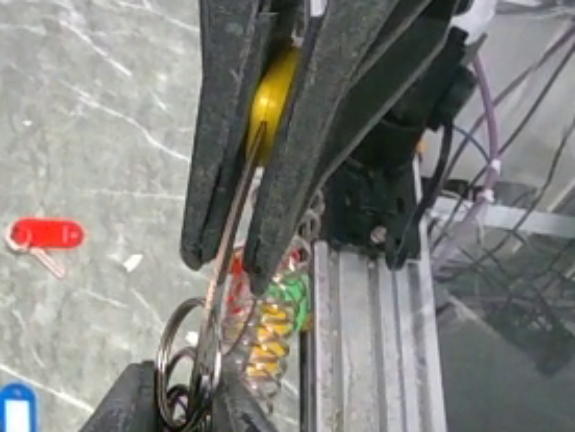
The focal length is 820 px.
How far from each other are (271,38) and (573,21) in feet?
2.662

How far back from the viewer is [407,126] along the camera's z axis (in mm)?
609

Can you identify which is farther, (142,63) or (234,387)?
(142,63)

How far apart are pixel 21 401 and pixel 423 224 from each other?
1.110 ft

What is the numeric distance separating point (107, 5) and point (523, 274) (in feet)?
1.354

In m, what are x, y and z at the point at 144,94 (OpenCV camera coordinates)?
(-0.116, -0.097, 0.661)

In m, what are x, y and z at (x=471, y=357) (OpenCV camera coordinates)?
(0.130, 0.102, 0.593)

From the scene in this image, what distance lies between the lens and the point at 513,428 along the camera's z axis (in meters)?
0.566

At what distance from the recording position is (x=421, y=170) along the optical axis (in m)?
0.698

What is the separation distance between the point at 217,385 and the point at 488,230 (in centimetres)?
56.7

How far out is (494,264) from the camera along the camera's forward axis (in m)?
0.654

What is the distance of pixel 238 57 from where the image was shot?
140 millimetres

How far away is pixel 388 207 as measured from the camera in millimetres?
634

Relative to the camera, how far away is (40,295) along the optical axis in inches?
20.94

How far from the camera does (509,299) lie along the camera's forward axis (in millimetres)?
636

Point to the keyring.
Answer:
(182,347)

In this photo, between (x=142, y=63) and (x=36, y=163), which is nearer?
(x=36, y=163)

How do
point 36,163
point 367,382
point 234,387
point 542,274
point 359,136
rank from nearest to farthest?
point 234,387, point 359,136, point 367,382, point 36,163, point 542,274
